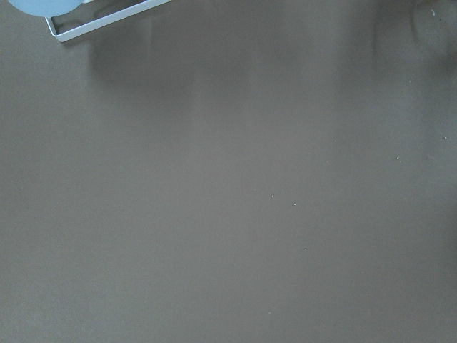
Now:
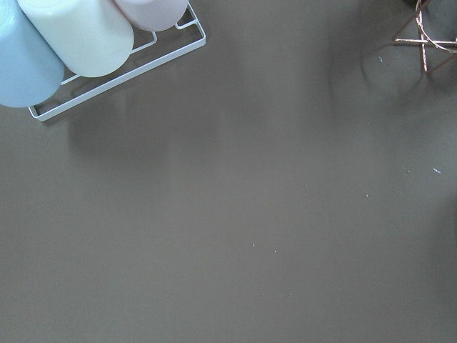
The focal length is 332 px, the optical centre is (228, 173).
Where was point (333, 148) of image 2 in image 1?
[368, 104]
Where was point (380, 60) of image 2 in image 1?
[433, 13]
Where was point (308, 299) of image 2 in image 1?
[322, 257]
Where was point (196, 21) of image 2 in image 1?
out of view
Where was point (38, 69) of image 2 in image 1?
out of view
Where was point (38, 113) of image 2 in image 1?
[57, 32]
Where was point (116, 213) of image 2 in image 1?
[133, 148]
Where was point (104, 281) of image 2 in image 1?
[116, 216]
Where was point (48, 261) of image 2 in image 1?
[60, 190]
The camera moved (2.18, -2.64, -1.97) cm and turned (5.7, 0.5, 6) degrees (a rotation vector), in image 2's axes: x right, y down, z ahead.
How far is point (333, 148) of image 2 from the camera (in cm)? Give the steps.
Match in image 1: (368, 104)
Lens distortion: small
Corrected for the turn = (368, 104) rotated by (-5.7, -0.5, -6) degrees = (356, 124)
Parallax in y = 124 - 148 = -24 px
Pixels from centre = 124 - 173 = -49 px
Depth = (focal length * move down - pixels from centre * move ahead) / parallax = (332 * (-2.64) - (-49) * (-1.97)) / (-24) = (-876.48 - 96.53) / (-24) = -973.01 / (-24) = 40.5 cm
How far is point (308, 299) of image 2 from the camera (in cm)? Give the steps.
Match in image 1: (322, 257)
Lens distortion: small
Corrected for the turn = (322, 257) rotated by (-5.7, -0.5, -6) degrees = (332, 282)
Parallax in x = 332 - 308 = 24 px
Pixels from centre = 332 - 228 = 104 px
Depth = (focal length * move right - pixels from centre * move ahead) / parallax = (332 * 2.18 - 104 * (-1.97)) / 24 = (723.76 - (-204.88)) / 24 = 928.64 / 24 = 38.7 cm
